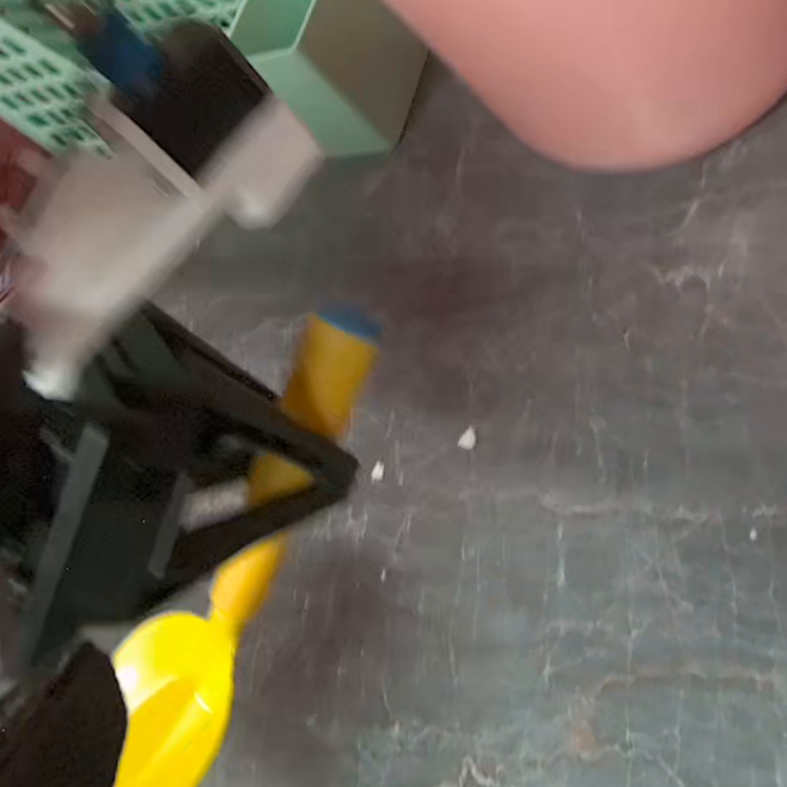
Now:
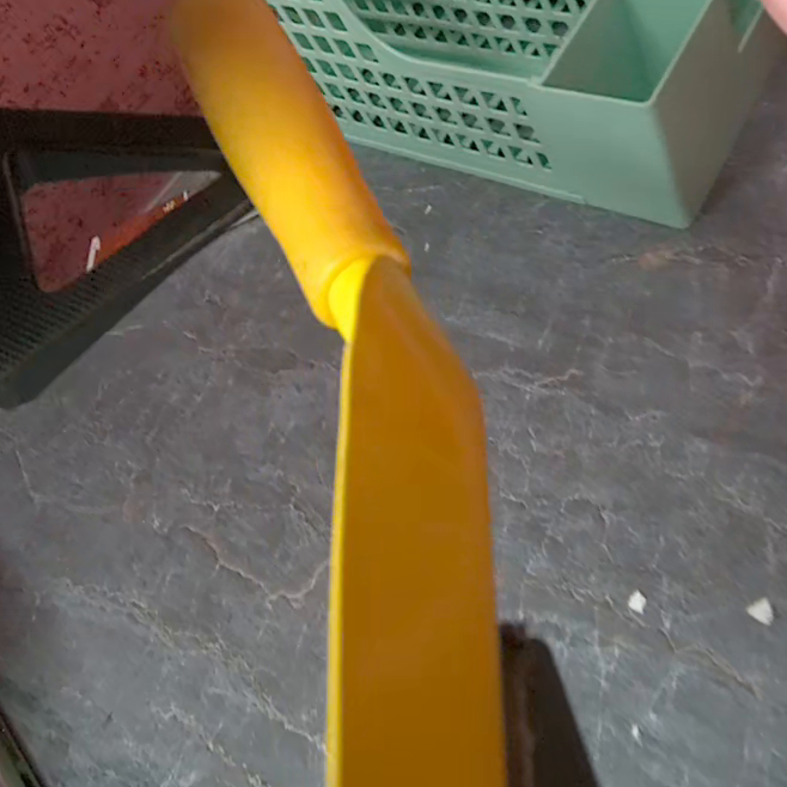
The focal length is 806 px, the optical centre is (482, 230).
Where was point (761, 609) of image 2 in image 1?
[467, 437]
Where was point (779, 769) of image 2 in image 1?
[487, 557]
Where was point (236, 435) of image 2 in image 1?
hidden
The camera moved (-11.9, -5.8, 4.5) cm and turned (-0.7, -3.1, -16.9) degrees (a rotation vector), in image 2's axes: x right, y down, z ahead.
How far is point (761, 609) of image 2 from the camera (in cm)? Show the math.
Same point in image 1: (467, 437)
Lens distortion: small, but non-square pixels can throw off triangulation
Estimated depth ≈ 30.9 cm
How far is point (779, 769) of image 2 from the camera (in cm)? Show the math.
Same point in image 1: (487, 557)
Lens distortion: small, but non-square pixels can throw off triangulation
Estimated depth ≈ 27.9 cm
